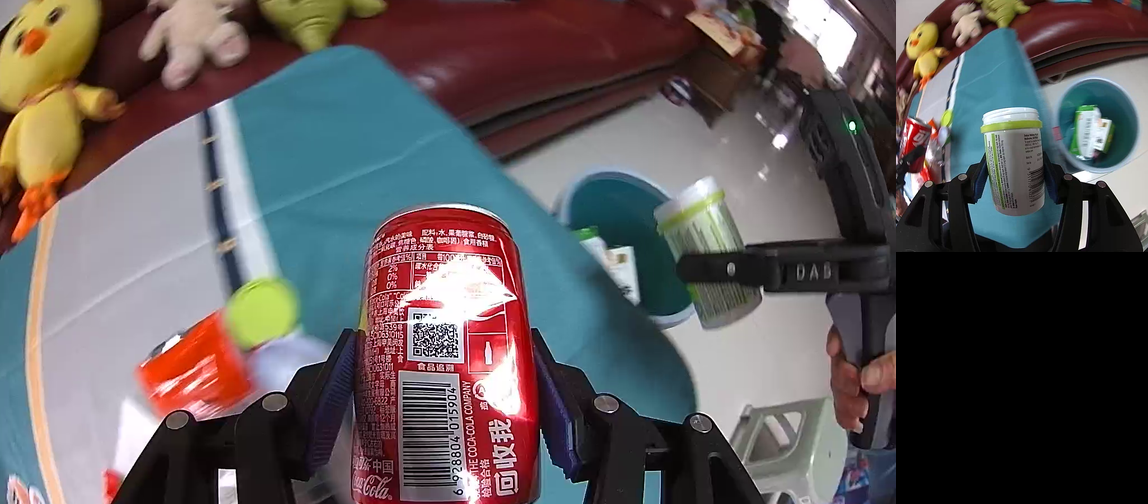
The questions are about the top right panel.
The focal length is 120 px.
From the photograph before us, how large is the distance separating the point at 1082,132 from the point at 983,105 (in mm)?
291

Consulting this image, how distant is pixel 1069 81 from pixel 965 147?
29.61 inches

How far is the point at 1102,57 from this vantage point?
1.678 feet

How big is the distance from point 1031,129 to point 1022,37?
52.2 cm

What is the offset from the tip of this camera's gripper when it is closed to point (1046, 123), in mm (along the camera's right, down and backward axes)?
(52, -40, -87)

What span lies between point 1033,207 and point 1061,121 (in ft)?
0.826

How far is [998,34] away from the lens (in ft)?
1.094

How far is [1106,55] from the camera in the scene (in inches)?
19.21

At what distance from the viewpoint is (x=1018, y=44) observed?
0.334m

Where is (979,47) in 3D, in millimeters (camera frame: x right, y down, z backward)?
(-163, -314, -379)

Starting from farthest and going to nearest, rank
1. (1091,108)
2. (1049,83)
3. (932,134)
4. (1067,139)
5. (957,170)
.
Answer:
(1049,83) → (1067,139) → (1091,108) → (932,134) → (957,170)

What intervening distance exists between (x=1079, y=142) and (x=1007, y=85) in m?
0.263

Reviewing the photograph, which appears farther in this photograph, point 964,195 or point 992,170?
point 992,170

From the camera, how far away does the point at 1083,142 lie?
32.1 cm

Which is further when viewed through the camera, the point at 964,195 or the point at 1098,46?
the point at 1098,46

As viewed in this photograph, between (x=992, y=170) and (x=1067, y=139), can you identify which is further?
(x=1067, y=139)

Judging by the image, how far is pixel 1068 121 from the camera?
14.65 inches

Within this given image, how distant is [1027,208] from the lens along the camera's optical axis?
0.080 m

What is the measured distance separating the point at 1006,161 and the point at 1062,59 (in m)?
0.617

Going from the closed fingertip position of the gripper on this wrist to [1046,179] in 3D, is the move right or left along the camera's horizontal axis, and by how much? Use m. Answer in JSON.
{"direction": "right", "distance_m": 0.026}

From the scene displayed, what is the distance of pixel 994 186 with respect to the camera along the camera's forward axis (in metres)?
0.086

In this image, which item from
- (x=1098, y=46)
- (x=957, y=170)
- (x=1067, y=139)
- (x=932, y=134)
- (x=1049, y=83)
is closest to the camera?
(x=957, y=170)

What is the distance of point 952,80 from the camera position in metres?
0.379

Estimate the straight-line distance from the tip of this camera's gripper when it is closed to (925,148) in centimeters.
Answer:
15.4

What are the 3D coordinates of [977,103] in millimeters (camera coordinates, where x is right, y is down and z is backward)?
(-109, -54, -276)

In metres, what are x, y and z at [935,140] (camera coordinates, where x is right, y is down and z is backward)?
(-0.245, 0.043, -0.271)

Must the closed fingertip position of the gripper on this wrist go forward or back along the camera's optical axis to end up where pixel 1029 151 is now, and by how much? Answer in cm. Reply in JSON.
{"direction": "back", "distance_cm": 4.4}
